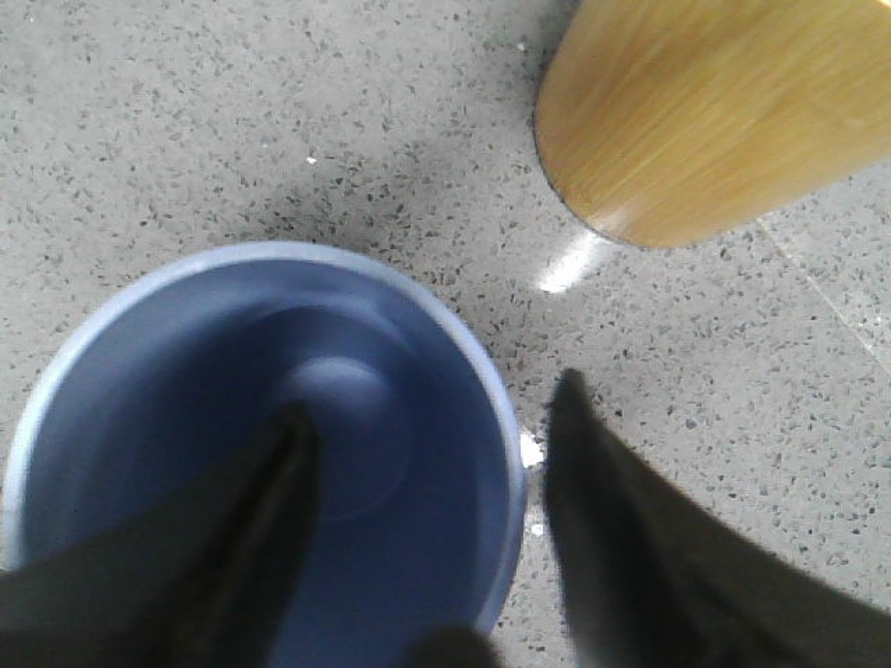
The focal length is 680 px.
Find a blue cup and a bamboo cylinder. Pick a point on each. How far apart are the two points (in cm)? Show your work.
Blue cup: at (169, 379), depth: about 14.2 cm
Bamboo cylinder: at (691, 114), depth: about 14.1 cm
Gap in the image plane: about 12.0 cm
Depth gap = 14.2 - 14.1 = 0.1 cm
Total distance = sqrt(gap in the image plane^2 + depth gap^2) = sqrt(12.0^2 + 0.1^2) = 12.0 cm
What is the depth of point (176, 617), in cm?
6.9
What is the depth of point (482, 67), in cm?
22.6
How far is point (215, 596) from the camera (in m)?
0.078
